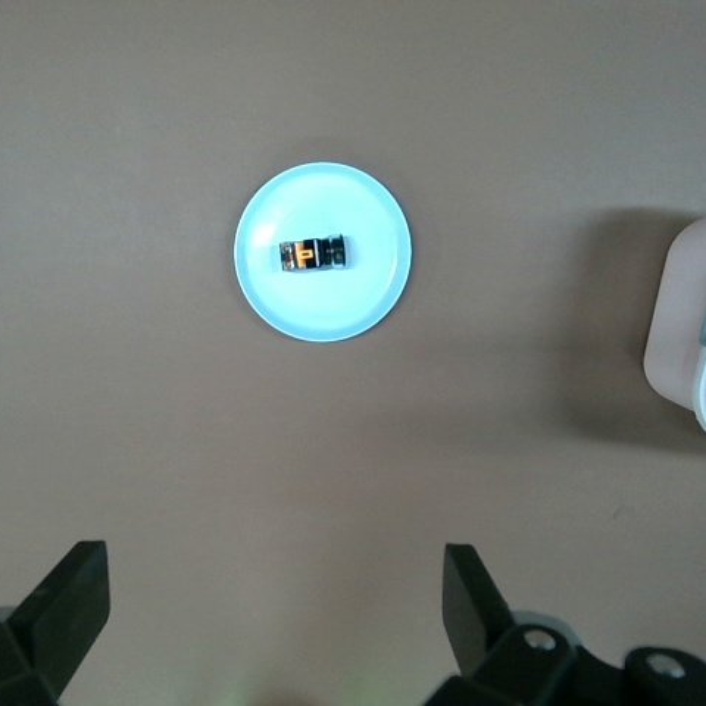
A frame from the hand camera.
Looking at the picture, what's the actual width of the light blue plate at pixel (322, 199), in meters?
0.186 m
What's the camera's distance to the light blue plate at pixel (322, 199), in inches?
23.6 in
